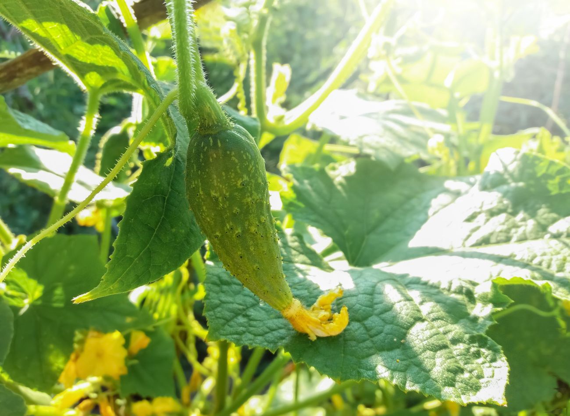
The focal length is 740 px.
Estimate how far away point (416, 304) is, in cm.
31.7
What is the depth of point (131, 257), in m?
0.269
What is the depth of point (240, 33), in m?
0.414
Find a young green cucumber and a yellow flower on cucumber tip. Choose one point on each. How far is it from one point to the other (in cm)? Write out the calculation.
Young green cucumber: at (247, 225), depth ≈ 26.8 cm
Yellow flower on cucumber tip: at (317, 316), depth ≈ 29.1 cm
Gap in the image plane ≈ 4.5 cm
Depth gap = 29.1 − 26.8 = 2.3 cm
Straight-line distance = √(gap in the image plane² + depth gap²) = √(4.5² + 2.3²) = 5.1 cm
